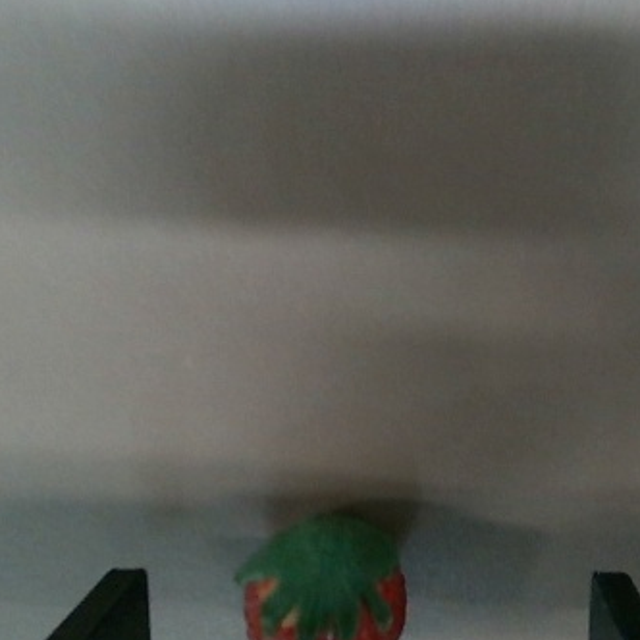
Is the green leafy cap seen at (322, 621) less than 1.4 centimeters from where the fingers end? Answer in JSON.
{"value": false}
